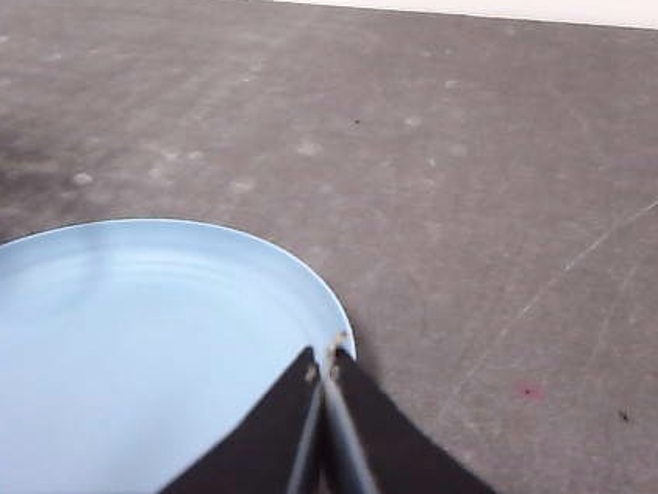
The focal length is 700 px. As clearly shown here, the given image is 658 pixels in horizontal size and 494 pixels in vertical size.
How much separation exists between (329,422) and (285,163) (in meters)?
0.36

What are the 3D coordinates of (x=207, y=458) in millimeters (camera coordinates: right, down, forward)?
(-15, 27, 89)

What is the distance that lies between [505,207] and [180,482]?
1.162 ft

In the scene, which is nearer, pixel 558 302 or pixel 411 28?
pixel 558 302

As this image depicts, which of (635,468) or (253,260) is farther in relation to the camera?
(253,260)

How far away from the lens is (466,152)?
1.543ft

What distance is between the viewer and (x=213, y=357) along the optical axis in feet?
1.00

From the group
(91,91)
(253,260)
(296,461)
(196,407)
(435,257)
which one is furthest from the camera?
(91,91)

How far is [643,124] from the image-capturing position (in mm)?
503

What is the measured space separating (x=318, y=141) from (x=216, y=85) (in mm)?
133

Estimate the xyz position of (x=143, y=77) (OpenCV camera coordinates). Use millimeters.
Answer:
(-154, -141, 581)

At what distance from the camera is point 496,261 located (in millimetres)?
368

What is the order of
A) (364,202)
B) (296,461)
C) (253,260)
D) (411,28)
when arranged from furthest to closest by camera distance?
(411,28) > (364,202) > (253,260) > (296,461)

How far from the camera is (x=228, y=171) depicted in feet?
1.47

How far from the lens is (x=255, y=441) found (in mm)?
93

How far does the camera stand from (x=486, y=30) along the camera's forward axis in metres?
0.68

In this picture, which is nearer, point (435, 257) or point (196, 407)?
point (196, 407)

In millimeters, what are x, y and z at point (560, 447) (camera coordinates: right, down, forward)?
(87, 76, 270)

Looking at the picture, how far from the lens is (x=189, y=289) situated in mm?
340

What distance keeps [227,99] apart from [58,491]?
14.02 inches

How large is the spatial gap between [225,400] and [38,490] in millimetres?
74

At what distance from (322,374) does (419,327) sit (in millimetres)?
214

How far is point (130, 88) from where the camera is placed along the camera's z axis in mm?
562
